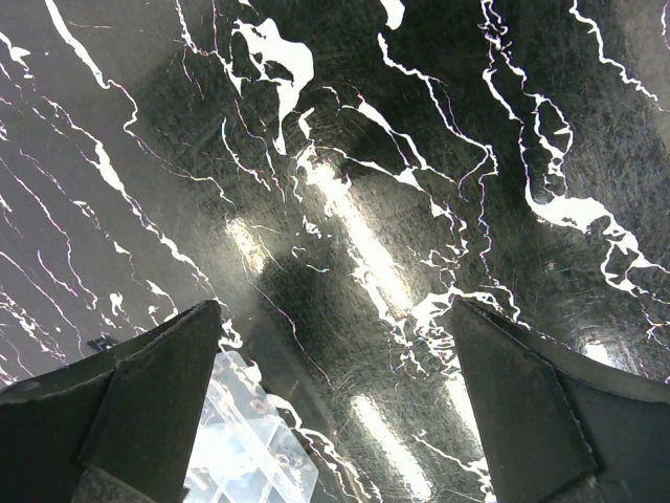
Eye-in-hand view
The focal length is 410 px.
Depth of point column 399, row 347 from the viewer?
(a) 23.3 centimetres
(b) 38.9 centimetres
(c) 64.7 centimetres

(a)

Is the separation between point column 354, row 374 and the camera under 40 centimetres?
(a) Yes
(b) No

(a)

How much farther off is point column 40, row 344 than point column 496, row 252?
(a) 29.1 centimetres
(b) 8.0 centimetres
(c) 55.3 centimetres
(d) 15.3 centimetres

(d)

